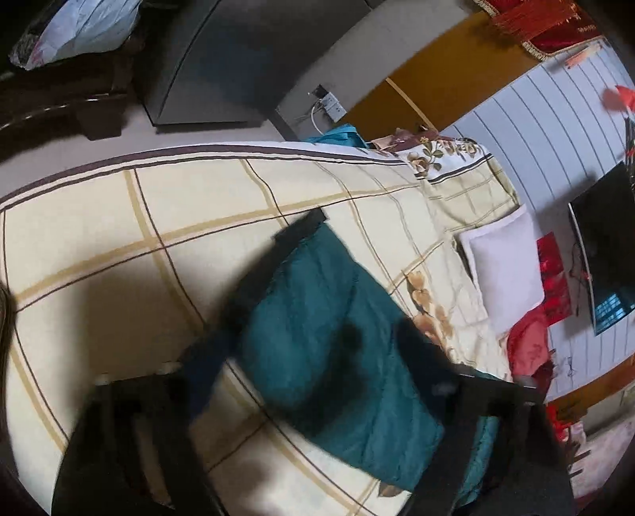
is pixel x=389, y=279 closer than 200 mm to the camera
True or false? false
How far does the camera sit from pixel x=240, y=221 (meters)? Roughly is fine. about 0.16 m
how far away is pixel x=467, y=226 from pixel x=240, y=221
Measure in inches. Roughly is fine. about 27 in
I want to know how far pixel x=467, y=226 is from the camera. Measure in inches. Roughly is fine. about 24 in
